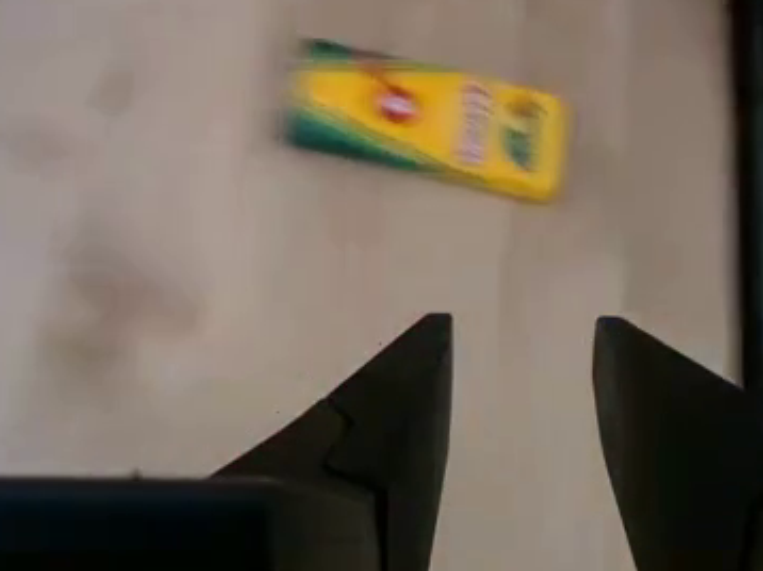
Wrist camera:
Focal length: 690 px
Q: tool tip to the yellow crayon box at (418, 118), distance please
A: Roughly 15.0 cm.
